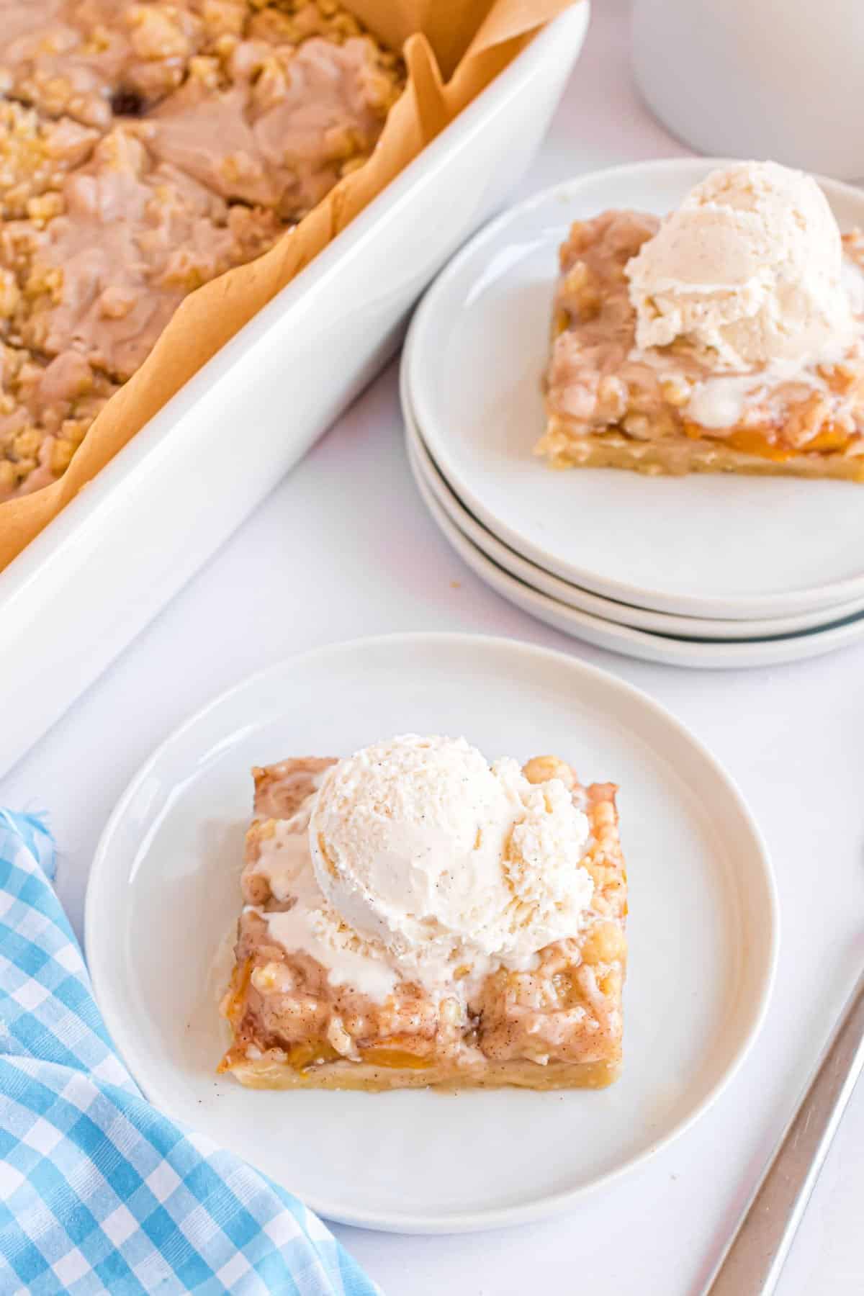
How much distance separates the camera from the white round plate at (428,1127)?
roughly 20.5in
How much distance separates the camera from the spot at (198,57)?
roughly 27.5in
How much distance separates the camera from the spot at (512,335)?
roughly 25.9in
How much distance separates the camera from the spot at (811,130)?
roughly 27.3in
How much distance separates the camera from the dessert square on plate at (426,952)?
roughly 20.3in
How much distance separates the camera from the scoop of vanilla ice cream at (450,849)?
roughly 20.0in
